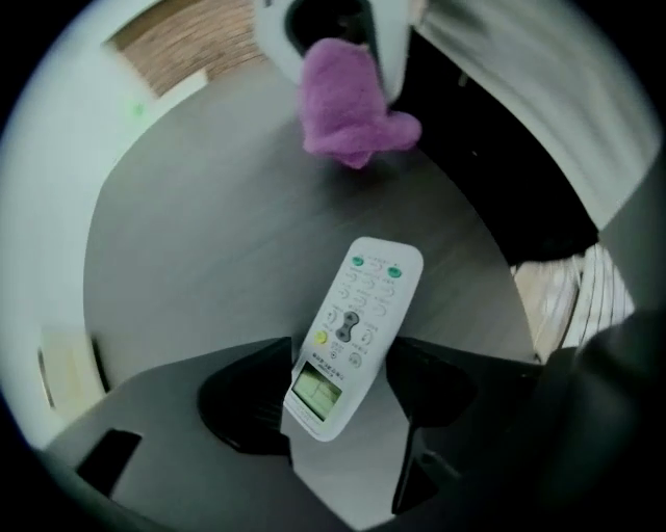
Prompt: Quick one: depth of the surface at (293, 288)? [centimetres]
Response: Looks like 11 centimetres.

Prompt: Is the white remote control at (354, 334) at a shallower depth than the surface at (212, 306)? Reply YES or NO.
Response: YES.

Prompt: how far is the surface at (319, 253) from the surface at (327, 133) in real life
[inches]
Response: My estimate is 3 inches.

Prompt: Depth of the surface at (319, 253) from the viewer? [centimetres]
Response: 12 centimetres, roughly.

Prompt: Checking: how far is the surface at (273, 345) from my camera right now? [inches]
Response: I'd say 3 inches.

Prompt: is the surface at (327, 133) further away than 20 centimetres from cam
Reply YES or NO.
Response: NO.

